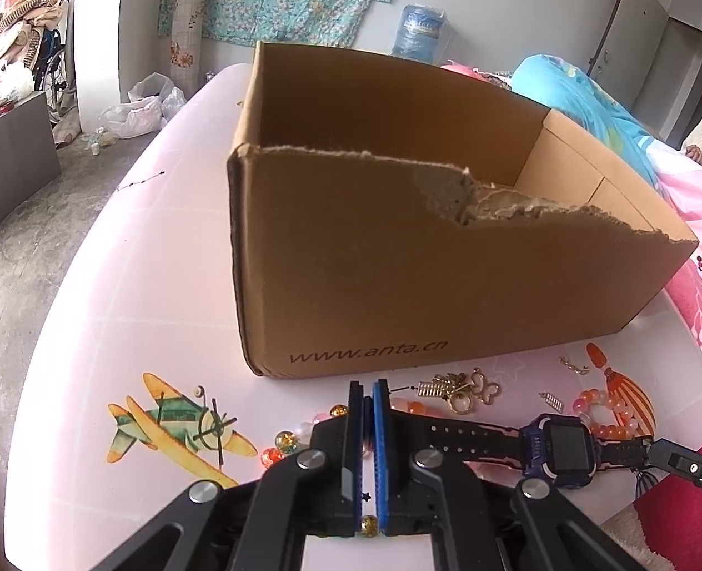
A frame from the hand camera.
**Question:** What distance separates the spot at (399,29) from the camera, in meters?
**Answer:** 1.610m

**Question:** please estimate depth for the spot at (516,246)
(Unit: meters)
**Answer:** 0.112m

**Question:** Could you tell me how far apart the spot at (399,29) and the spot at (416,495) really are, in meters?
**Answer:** 2.230m

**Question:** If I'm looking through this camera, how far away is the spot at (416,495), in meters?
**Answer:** 0.067m

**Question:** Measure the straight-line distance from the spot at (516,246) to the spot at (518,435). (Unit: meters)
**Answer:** 0.092m

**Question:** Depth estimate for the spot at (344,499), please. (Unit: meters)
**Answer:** 0.068m

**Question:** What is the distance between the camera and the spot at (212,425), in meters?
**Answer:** 0.132m

